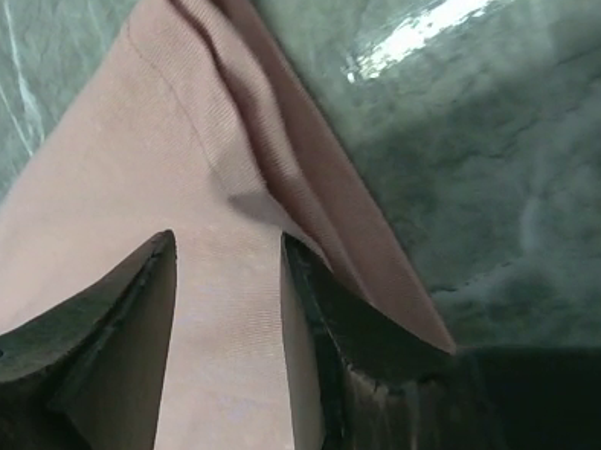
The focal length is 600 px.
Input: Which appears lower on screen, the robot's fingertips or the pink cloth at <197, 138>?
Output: the robot's fingertips
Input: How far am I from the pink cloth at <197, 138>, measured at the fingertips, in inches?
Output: around 1.1 inches
